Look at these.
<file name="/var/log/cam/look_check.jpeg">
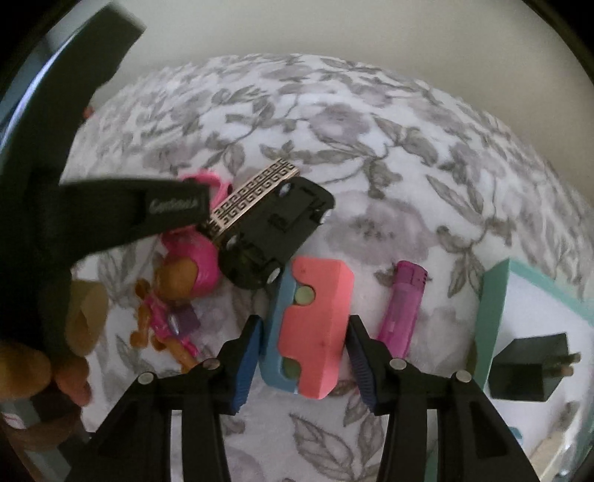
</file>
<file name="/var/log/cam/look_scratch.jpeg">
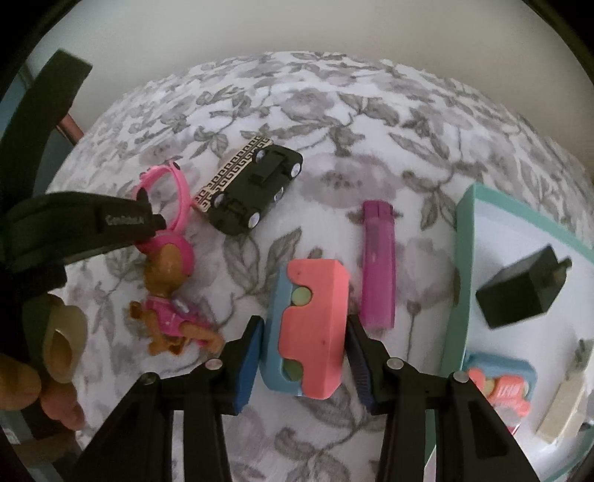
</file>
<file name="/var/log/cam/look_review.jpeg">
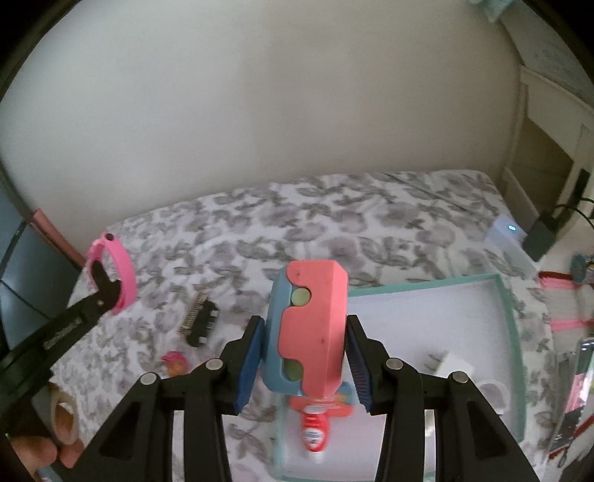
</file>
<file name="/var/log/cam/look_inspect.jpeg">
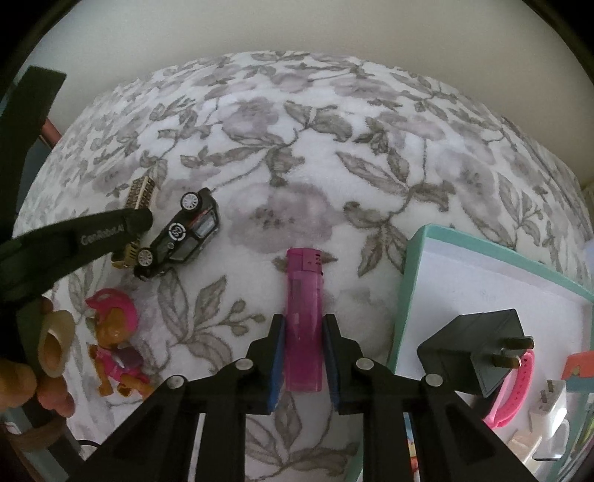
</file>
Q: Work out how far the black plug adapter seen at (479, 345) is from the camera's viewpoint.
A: 2.7 inches
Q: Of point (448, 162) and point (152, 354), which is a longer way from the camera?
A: point (448, 162)
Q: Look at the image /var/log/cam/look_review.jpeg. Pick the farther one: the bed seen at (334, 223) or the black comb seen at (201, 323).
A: the bed
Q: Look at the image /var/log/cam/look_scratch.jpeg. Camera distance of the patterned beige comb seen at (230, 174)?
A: 6.2 inches
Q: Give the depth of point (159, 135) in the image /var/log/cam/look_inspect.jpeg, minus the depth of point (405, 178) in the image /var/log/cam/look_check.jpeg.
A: 1.5 inches
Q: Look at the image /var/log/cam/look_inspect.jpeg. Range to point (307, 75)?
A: 8.2 inches
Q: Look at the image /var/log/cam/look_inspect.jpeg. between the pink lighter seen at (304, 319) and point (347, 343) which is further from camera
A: the pink lighter seen at (304, 319)
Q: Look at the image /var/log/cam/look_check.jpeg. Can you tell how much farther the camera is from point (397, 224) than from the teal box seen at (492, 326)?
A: 2.0 inches
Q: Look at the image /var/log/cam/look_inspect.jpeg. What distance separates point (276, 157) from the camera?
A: 6.5 inches
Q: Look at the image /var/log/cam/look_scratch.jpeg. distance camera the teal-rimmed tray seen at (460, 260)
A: 4.6 inches
